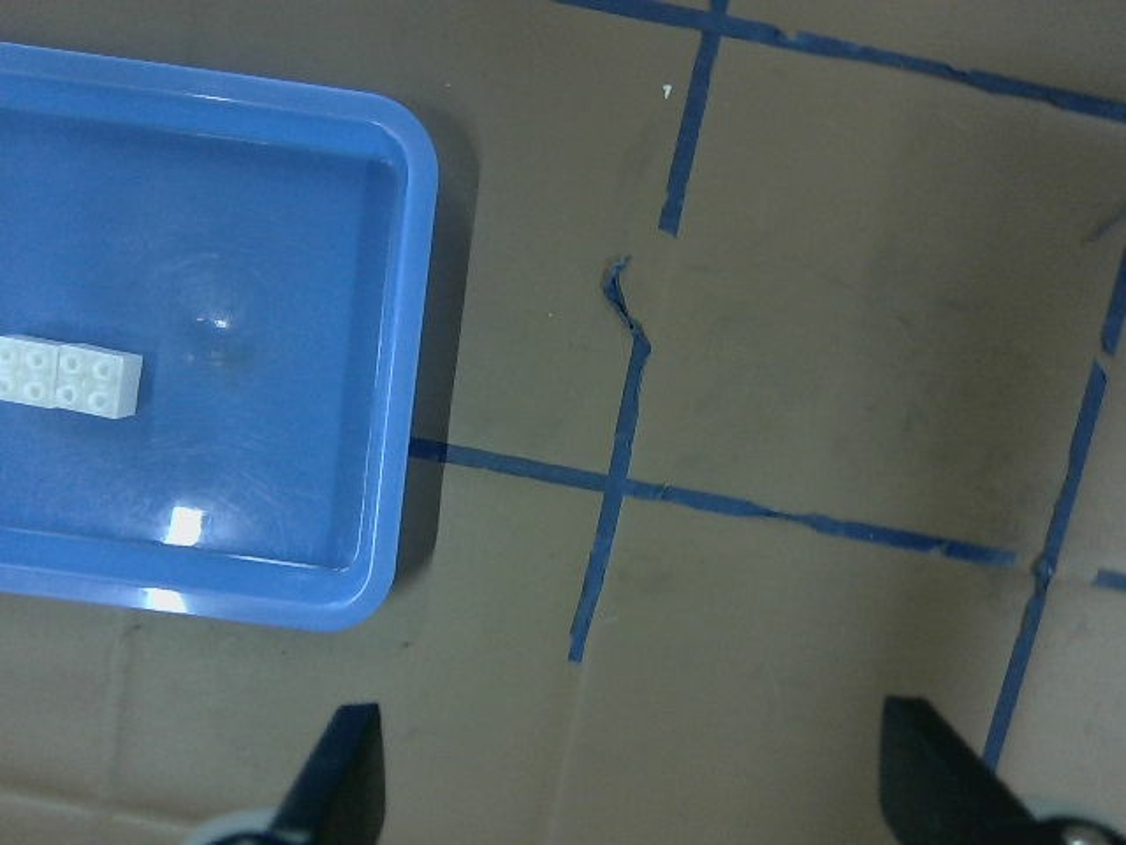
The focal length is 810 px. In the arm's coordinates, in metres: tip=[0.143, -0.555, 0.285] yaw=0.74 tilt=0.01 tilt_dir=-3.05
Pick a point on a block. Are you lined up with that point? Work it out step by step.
Block: pixel (99, 379)
Spot straight below the gripper: (595, 486)
Error right in the image: about -0.248 m
Error up in the image: about 0.062 m
Image right, in the arm's axes = (cos(yaw), sin(yaw)) = (cos(0.74), sin(0.74)) = (0.738, 0.674)
Image up, in the arm's axes = (-sin(yaw), cos(yaw)) = (-0.674, 0.738)
Move = error right * image right + error up * image up = -0.248 * (0.738, 0.674) + 0.062 * (-0.674, 0.738) = (-0.225, -0.121) m
Goal = tip + move = (0.143, -0.555) + (-0.225, -0.121) = (-0.082, -0.676) m
Distance to move = sqrt((-0.225)^2 + (-0.121)^2) = 0.255 m
Lined up (within 0.02 m)? 0.255 >= 0.02, so no
